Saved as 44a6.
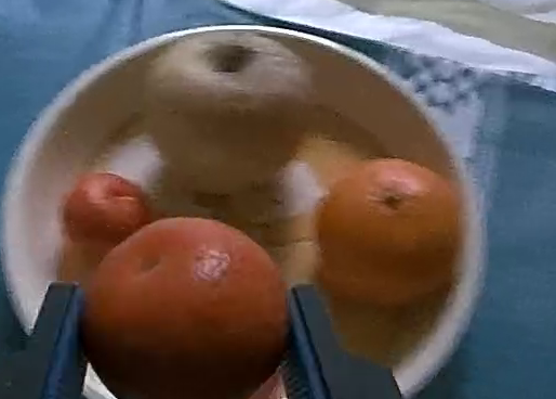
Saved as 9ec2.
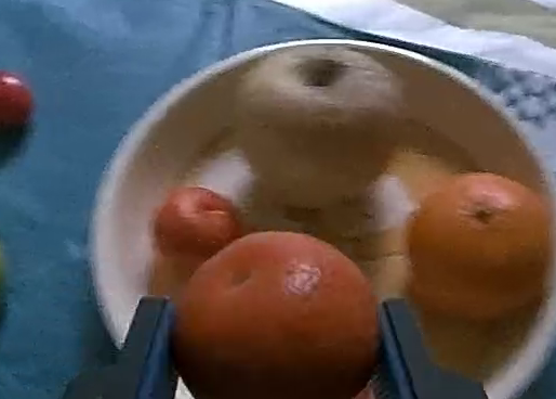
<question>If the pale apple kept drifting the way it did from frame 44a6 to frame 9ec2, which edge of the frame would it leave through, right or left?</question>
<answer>Right.</answer>
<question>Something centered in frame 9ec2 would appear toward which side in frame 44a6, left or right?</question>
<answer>Left.</answer>
